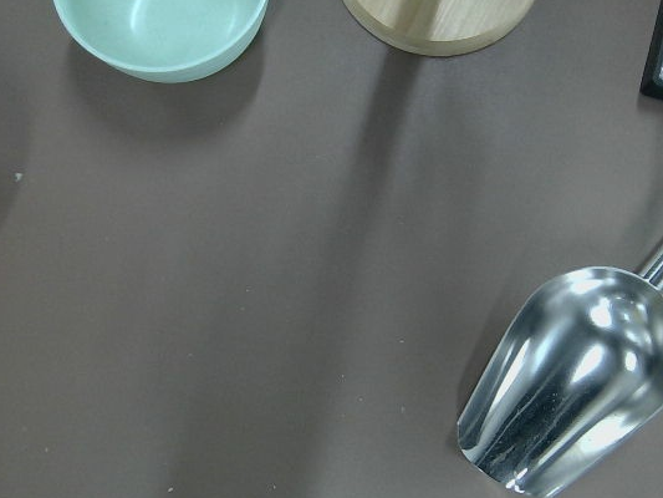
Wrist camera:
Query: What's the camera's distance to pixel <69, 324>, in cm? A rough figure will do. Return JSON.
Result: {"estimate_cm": 37}
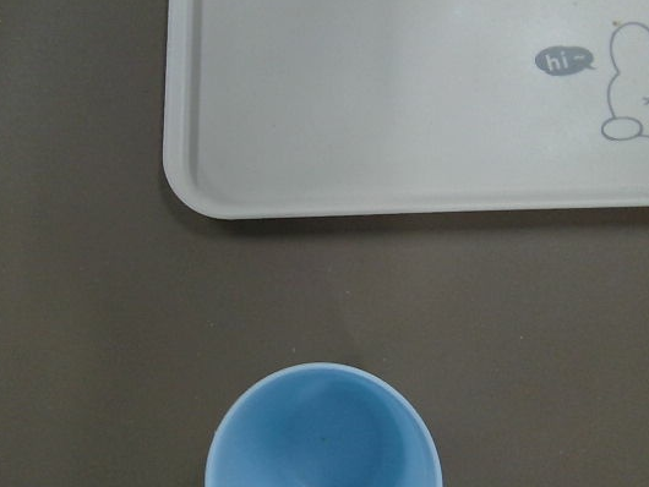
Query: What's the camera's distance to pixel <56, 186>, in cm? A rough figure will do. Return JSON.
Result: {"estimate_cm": 30}
